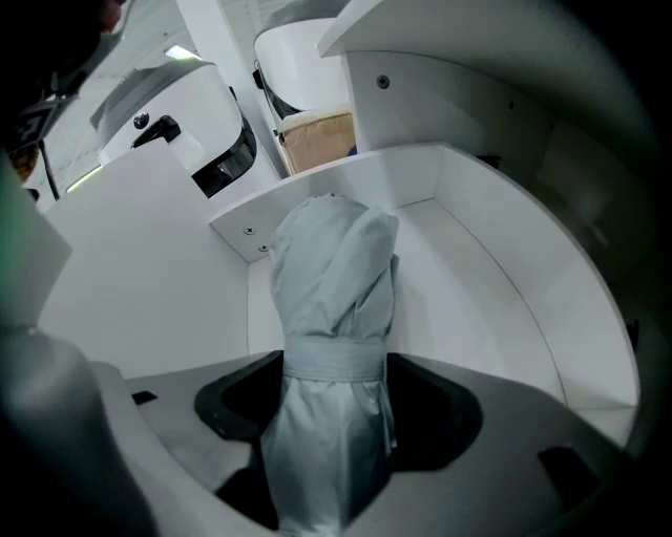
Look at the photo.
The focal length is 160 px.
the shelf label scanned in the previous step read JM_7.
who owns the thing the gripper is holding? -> the photo doesn't show who owns it, so i can't tell.
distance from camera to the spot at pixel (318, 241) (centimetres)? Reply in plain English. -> It's roughly 10cm from the lens.
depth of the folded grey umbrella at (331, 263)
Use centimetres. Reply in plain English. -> The folded grey umbrella at (331, 263) sits about 10cm away.
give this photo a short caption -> gripper holding a folded grey fabric bundle
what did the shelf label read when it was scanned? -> it read JM_7.
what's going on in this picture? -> a gripper with black fingertips is holding a folded grey fabric item with a strap around it, over a white curved-edge compartment.
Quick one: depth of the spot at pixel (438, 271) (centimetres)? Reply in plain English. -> Depth: 14cm.
